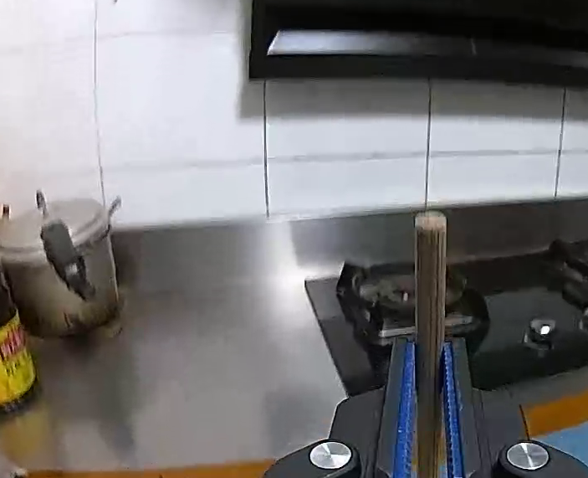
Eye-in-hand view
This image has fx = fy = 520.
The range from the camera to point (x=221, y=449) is 563 mm.
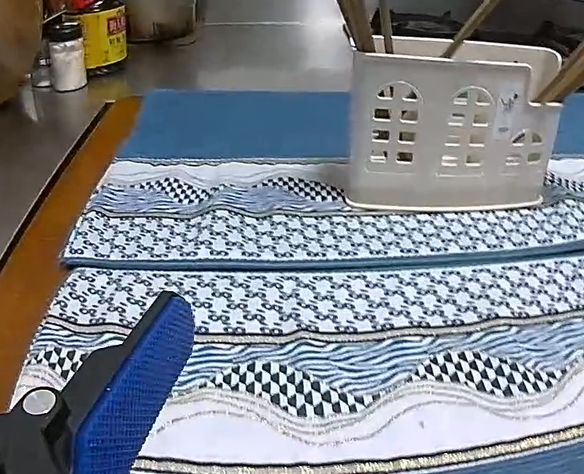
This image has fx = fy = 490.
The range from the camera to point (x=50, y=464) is 65 mm.
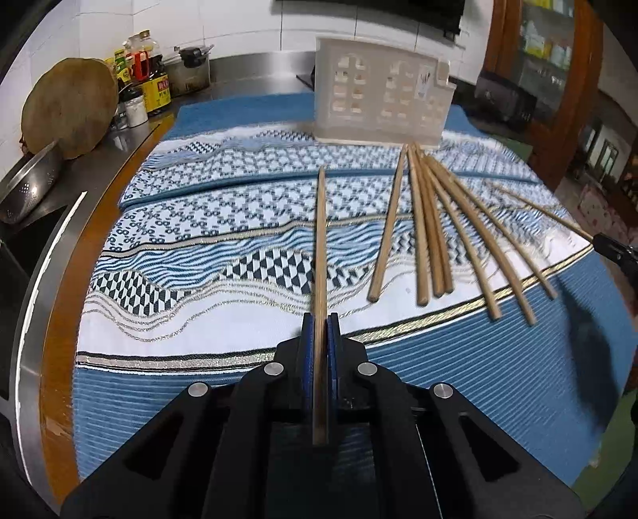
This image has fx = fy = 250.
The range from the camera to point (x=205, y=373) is 117 mm.
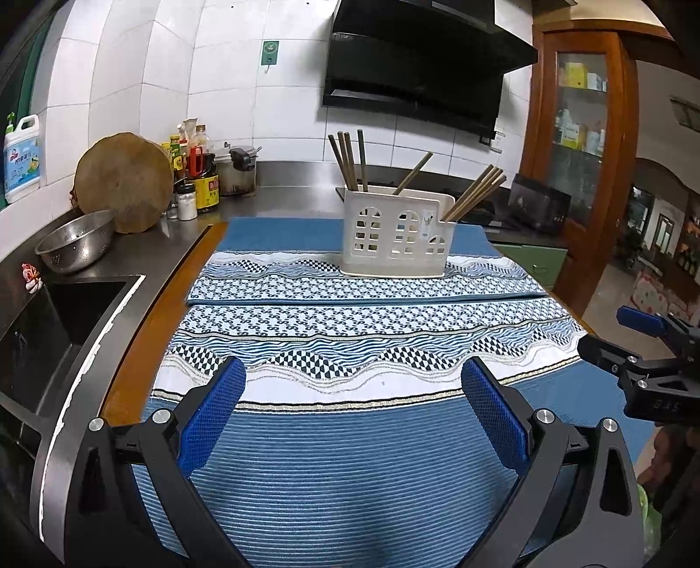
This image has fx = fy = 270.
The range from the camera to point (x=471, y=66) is 896 mm.
